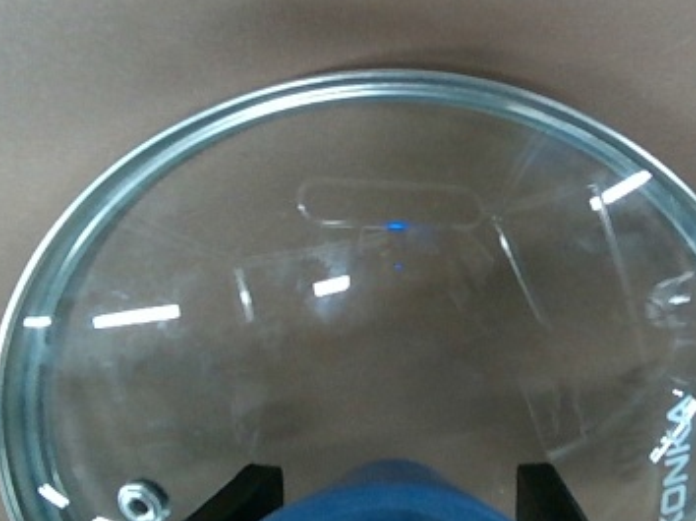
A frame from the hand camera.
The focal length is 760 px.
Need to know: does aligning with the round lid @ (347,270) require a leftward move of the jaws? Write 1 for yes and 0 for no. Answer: 1
